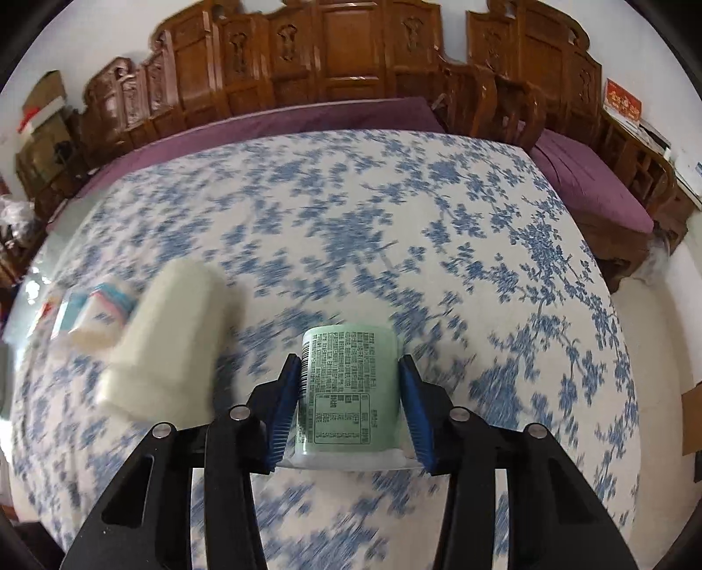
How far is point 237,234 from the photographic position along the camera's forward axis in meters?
0.297

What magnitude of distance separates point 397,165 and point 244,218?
22.5cm

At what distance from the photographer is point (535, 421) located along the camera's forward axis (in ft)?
0.536

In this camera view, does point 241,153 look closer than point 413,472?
No

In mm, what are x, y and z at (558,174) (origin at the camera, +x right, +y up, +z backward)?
(544, 316, -492)

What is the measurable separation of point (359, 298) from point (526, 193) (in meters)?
0.306

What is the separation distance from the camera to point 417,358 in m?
0.205

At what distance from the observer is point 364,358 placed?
108 mm

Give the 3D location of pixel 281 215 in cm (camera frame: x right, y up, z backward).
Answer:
(-8.2, 9.7, -30.8)

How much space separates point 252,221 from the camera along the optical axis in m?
0.307

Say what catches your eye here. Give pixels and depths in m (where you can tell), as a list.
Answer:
- purple bench cushion (588, 180)
- small pale green cup (349, 395): 0.101 m

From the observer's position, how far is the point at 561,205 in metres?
0.304

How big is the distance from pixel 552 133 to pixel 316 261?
1140mm

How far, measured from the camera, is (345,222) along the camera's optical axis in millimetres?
292

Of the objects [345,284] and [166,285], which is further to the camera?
[345,284]

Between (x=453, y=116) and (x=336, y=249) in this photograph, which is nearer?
(x=336, y=249)

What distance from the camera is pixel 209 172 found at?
15.60 inches

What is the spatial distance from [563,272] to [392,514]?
0.297 metres
